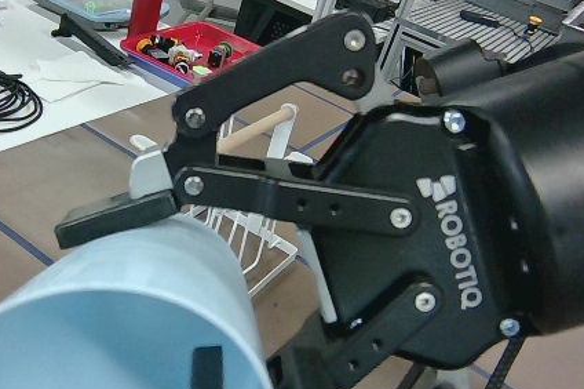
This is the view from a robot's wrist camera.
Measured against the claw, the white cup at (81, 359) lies left.
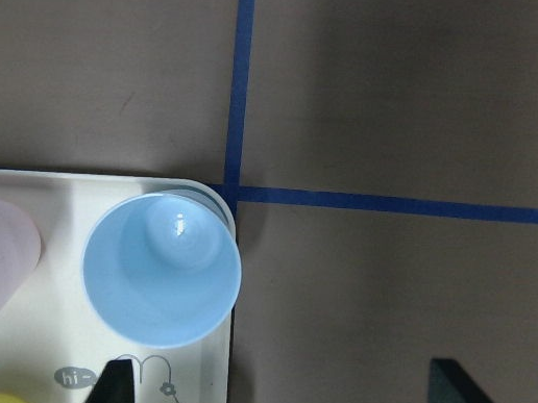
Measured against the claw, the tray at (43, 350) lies left.
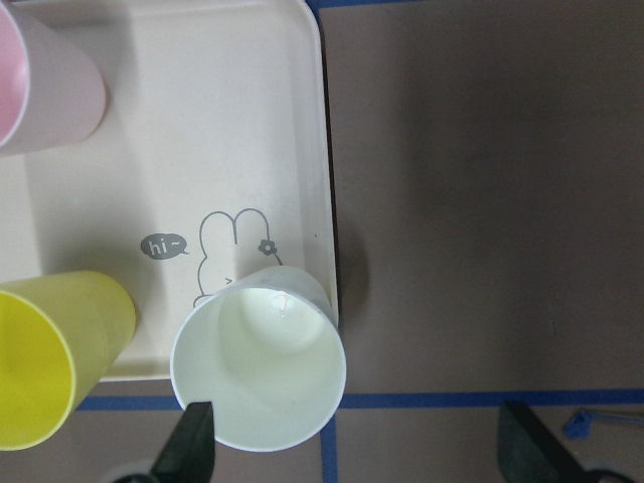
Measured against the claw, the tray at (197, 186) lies left.
